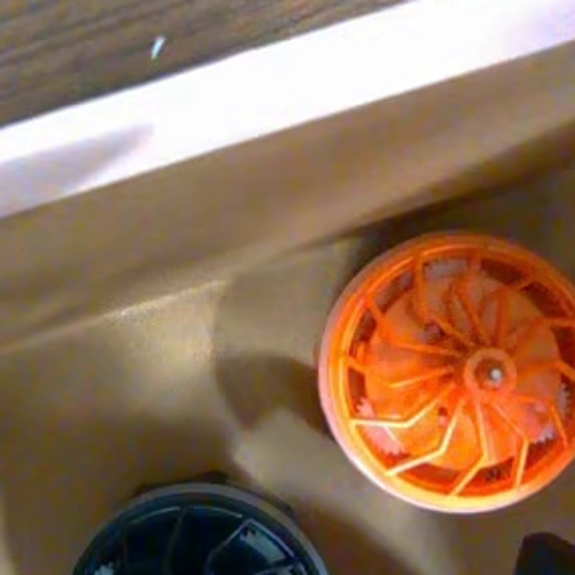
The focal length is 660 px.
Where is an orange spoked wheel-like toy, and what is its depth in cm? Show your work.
Location: (461, 350)
Edge pixels: (461, 235), (461, 511)
Apparent size = 511 - 235 = 276 px
Physical size ≈ 5.1 cm
Distance from the camera = focal length × physical size / apparent size = 660 × 5.1 / 276 = 12.2 cm
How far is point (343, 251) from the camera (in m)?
0.15
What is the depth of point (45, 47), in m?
0.15
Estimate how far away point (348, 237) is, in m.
0.14
